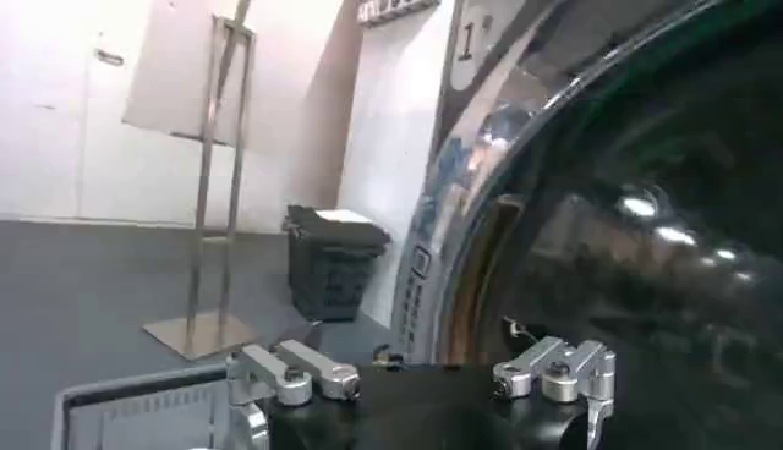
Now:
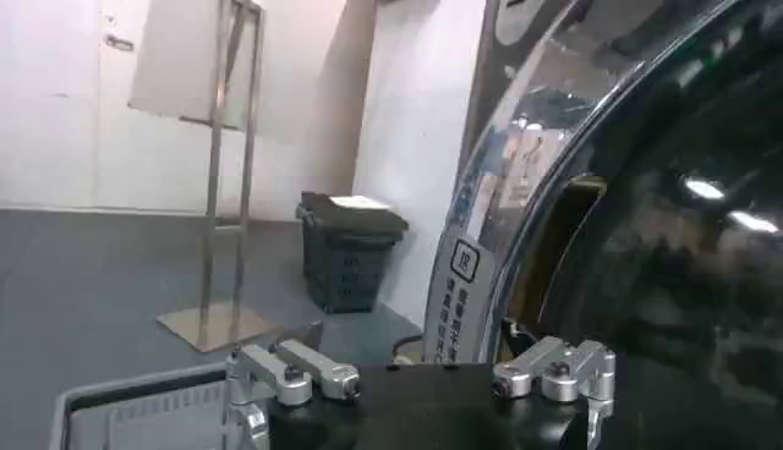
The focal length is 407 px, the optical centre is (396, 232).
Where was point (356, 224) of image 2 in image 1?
[341, 236]
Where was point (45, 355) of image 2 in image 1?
[33, 362]
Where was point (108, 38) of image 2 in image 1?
[97, 52]
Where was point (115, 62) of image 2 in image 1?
[105, 77]
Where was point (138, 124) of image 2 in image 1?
[127, 137]
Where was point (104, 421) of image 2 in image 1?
[99, 419]
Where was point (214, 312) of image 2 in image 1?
[200, 321]
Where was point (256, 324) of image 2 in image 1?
[241, 333]
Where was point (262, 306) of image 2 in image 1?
[248, 316]
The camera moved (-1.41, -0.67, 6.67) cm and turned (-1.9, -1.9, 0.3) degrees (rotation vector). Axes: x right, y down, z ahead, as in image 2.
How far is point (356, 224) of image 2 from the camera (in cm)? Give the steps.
Same point in image 1: (341, 236)
Lens distortion: small
With the camera's turn undone = (341, 236) rotated by (1.9, 1.9, -0.3) degrees = (355, 223)
Disparity in x = 355 - 356 = -1 px, too small to triangulate
Depth: about 162.4 cm
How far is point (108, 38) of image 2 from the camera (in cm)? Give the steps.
Same point in image 1: (97, 52)
Lens distortion: small
With the camera's turn undone = (97, 52) rotated by (1.9, 1.9, -0.3) degrees = (112, 42)
Disparity in x = 112 - 108 = 4 px, too small to triangulate
Depth: about 224.1 cm
